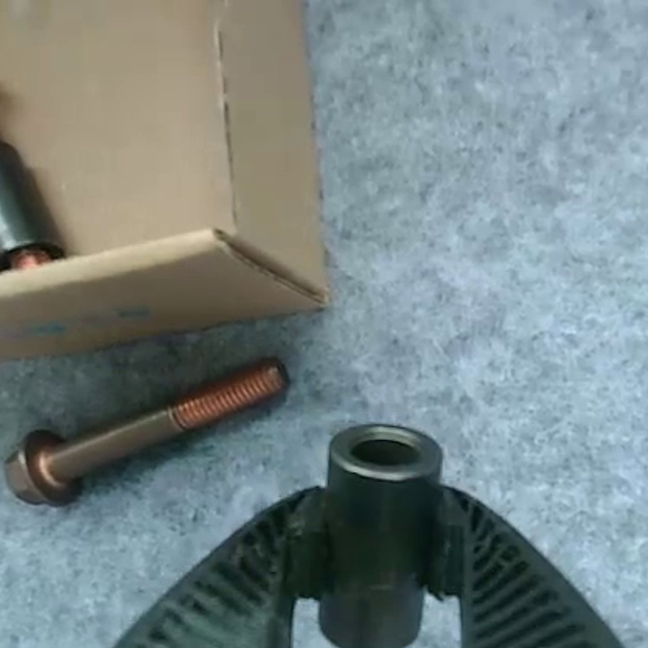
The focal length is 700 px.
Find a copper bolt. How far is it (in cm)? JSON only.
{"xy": [44, 473], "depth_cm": 17.7}
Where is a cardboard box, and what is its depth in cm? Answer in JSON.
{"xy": [154, 115], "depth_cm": 19.3}
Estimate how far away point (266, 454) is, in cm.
17.6
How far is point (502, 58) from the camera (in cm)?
17.3
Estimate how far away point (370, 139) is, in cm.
17.9
